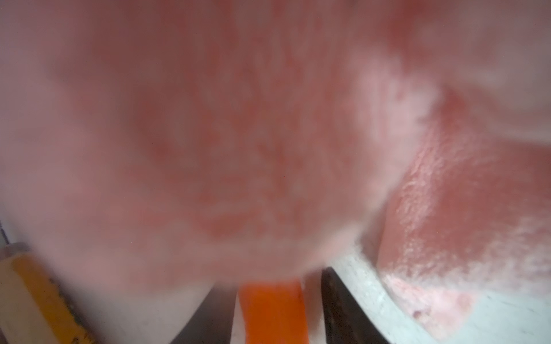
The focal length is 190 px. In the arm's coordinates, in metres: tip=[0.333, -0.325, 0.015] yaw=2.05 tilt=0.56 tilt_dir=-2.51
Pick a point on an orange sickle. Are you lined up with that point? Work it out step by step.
Orange sickle: pixel (273, 312)
Going straight down, the gripper lands at: (276, 278)
Gap right in the image: about 0.000 m
Gap up in the image: about -0.009 m
Image right, in the arm's axes = (cos(yaw), sin(yaw)) = (cos(2.05), sin(2.05)) = (-0.461, 0.887)
Image up, in the arm's axes = (-sin(yaw), cos(yaw)) = (-0.887, -0.461)
Move = gap right * image right + gap up * image up = 0.000 * (-0.461, 0.887) + (-0.009) * (-0.887, -0.461) = (0.008, 0.004) m
New position = tip + move = (0.333, -0.325) + (0.008, 0.004) = (0.341, -0.321) m
Distance to move = sqrt(0.008^2 + 0.004^2) = 0.009 m
Lined up (within 0.02 m)? 0.009 < 0.02, so yes
